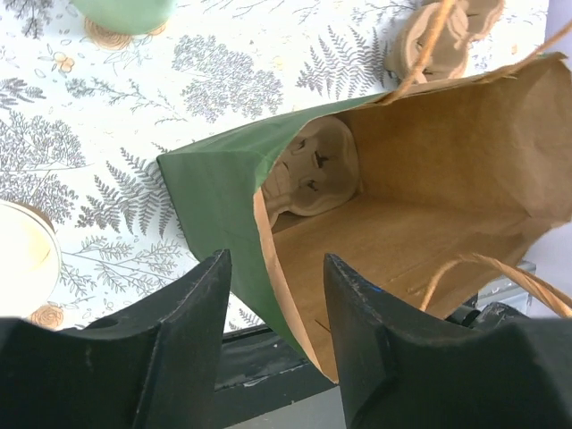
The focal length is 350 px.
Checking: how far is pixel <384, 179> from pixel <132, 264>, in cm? Roughly 28.9 cm.
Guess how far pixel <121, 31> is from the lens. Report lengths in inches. Roughly 12.8 in.
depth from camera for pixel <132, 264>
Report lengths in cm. Roughly 36.9 cm.
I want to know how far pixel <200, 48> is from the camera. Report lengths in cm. Roughly 36.5 cm.
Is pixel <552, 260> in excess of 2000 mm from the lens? No.
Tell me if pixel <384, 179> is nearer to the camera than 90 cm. Yes.
